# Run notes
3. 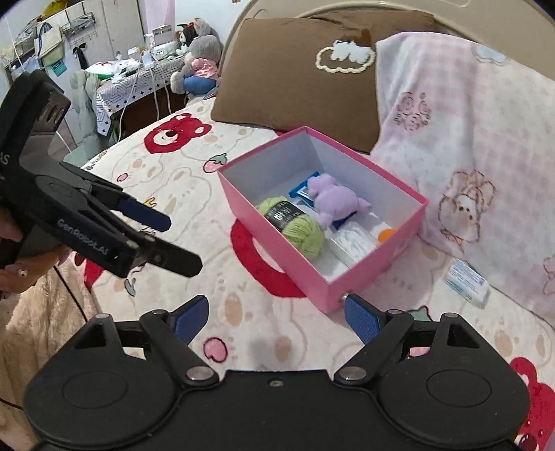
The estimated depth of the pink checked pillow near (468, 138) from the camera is 302 mm.
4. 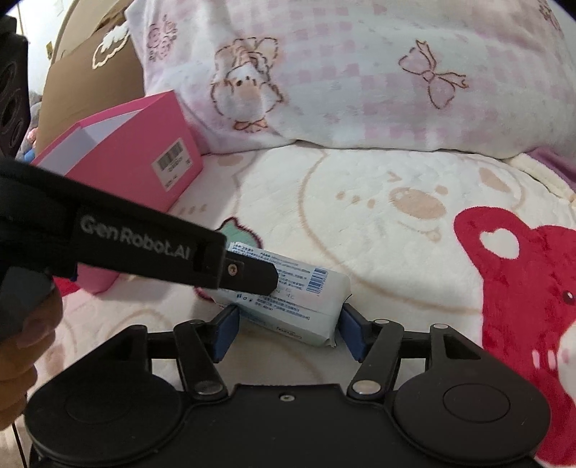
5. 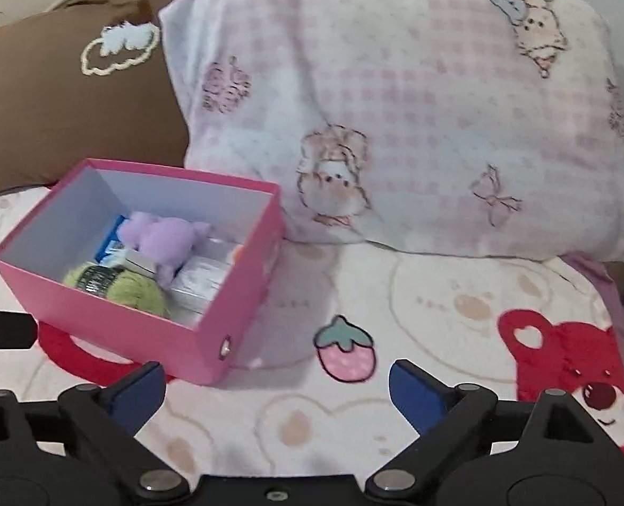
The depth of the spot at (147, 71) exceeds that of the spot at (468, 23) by 100 mm.
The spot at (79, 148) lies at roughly 563 mm from the camera.
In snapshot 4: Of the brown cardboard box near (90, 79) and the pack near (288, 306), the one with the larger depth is the brown cardboard box.
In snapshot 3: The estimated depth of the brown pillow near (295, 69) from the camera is 540 mm.
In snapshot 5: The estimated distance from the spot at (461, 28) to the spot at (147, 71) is 440 mm.
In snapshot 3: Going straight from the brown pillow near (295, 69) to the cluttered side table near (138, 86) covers 980 mm.
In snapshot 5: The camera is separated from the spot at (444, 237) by 486 mm.
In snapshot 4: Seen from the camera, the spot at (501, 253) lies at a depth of 152 mm.
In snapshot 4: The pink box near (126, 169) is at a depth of 207 mm.
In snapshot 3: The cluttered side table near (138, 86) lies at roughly 1029 mm from the camera.
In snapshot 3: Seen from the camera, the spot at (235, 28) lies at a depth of 771 mm.
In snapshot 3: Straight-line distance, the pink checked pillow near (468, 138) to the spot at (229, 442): 455 mm.
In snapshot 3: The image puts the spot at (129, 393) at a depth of 45 mm.
